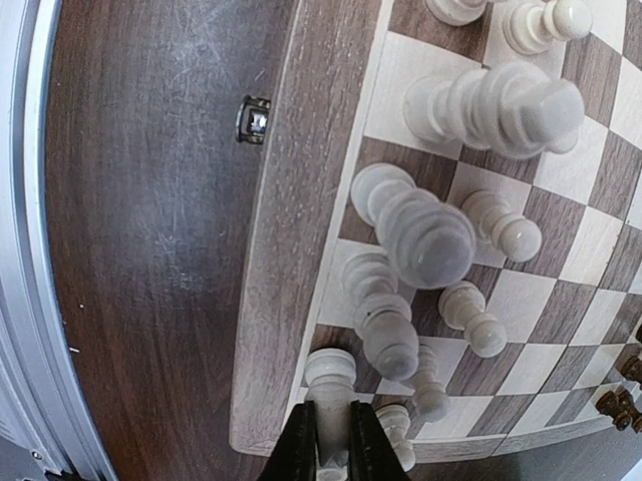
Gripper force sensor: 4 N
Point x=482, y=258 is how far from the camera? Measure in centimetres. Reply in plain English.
The z-distance from the camera to point x=482, y=258 is 10.5cm.
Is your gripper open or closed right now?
It is closed around a white piece.
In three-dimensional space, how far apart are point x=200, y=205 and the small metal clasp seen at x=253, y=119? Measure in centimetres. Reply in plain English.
Taking depth into account, point x=200, y=205 and the small metal clasp seen at x=253, y=119 are 4.3cm apart.
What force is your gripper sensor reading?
The gripper force sensor reads 4 N.
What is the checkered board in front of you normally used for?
It is normally used for playing chess.
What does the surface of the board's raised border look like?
It has a brownish wood-grain look.
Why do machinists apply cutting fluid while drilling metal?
It cools and lubricates the drill bit so that it cuts better and lasts longer.
